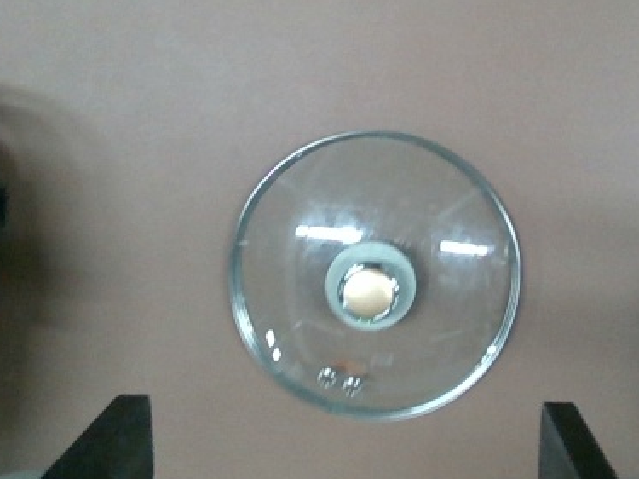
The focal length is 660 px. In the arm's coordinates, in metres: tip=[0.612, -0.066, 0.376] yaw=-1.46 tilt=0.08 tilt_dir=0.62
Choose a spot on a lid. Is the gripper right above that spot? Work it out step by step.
Lid: pixel (377, 249)
Spot straight below the gripper: (394, 260)
Offset right in the image ≈ -0.012 m
Offset up in the image ≈ 0.007 m
Image right, in the arm's axes = (cos(yaw), sin(yaw)) = (cos(-1.46), sin(-1.46)) = (0.111, -0.994)
Image up, in the arm's axes = (-sin(yaw), cos(yaw)) = (0.994, 0.111)
Move = offset right * image right + offset up * image up = -0.012 * (0.111, -0.994) + 0.007 * (0.994, 0.111) = (0.006, 0.013) m
New position = tip + move = (0.612, -0.066) + (0.006, 0.013) = (0.618, -0.053) m
Distance to move = sqrt(0.006^2 + 0.013^2) = 0.014 m
Lined up (within 0.02 m)? 0.014 < 0.02, so yes
